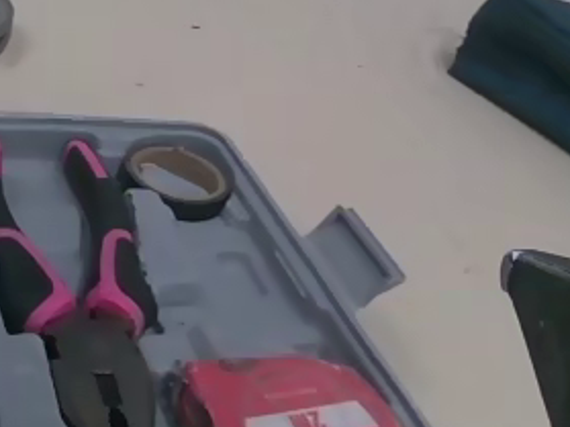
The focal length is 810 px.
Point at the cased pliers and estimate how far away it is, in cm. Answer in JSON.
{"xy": [103, 381], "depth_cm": 21.9}
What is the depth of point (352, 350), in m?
0.251
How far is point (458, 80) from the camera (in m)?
0.520
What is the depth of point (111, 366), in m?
0.224
